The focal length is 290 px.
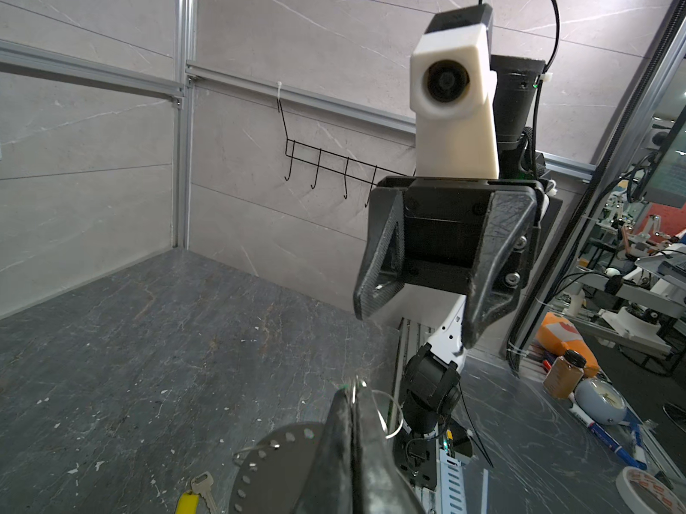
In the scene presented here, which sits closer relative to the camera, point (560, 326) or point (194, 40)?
point (194, 40)

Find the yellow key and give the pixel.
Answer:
(188,503)

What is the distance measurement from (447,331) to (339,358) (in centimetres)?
26.3

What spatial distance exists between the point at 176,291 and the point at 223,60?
563 millimetres

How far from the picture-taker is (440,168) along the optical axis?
0.589 ft

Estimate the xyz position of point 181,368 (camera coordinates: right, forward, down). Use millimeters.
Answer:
(-289, 538, 186)

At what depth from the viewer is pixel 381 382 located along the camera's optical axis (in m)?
0.609

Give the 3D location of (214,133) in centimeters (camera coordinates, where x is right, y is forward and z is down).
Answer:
(-36.1, 81.1, -32.6)

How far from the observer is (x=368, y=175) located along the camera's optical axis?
72.9 cm

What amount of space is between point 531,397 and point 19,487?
2.835 ft

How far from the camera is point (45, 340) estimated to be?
0.526 meters

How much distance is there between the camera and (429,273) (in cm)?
19.4

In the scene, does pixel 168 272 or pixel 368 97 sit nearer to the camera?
pixel 368 97

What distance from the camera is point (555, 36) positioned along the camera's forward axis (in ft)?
1.691

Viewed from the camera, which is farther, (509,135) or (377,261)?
(509,135)

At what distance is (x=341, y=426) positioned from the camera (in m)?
0.078

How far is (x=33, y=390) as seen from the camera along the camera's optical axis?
0.450 metres

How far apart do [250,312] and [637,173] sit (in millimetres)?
806
